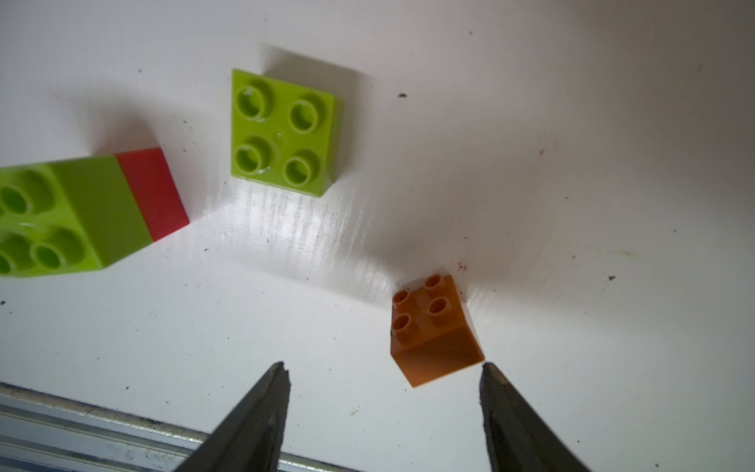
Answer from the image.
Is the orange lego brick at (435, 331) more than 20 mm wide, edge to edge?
yep
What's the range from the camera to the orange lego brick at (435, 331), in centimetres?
about 9.9 cm
